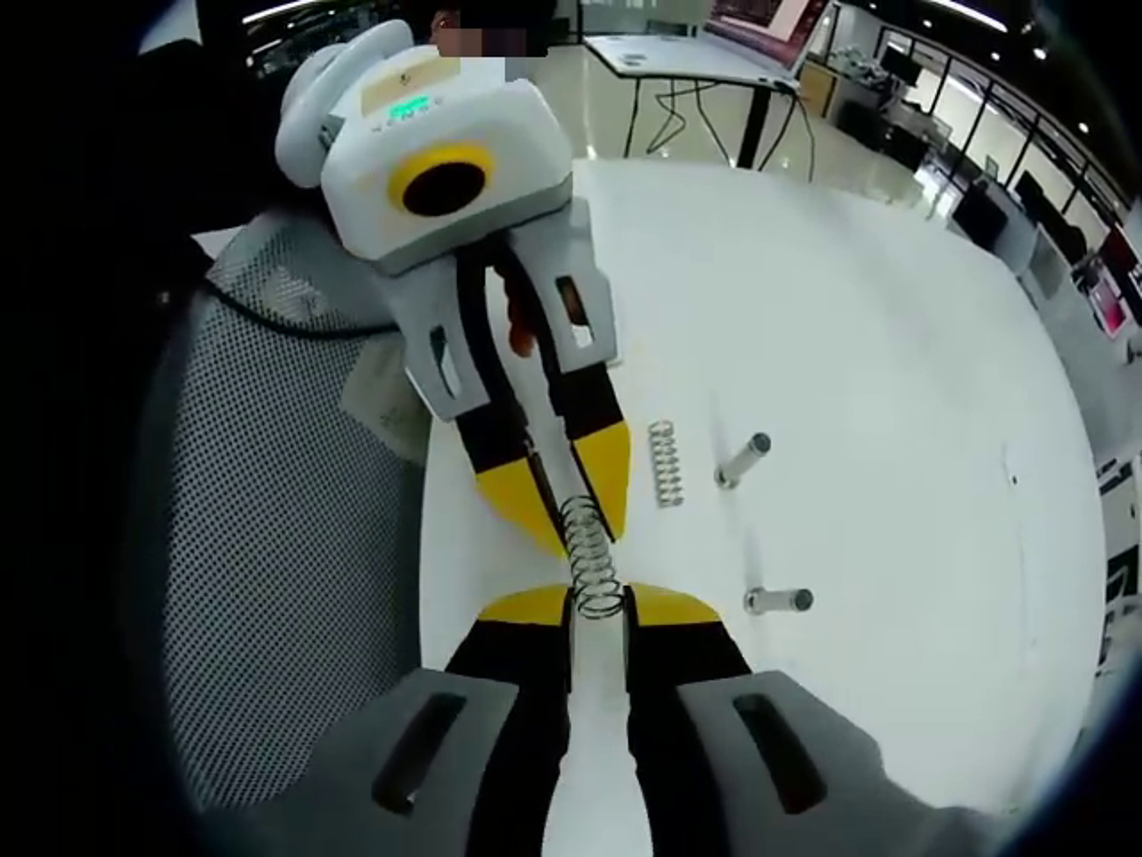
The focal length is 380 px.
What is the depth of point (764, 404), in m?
0.253
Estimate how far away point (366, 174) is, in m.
0.063
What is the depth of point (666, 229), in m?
0.345
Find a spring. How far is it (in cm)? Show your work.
Location: (664, 447)
Edge pixels: (659, 422), (671, 505)
Size in the image = sqrt((671 - 659)^2 + (505 - 422)^2) = 84 px
Actual size: about 5.5 cm
Distance = focal length * actual size / size in the image = 380 * 5.5 / 84 = 24.9 cm
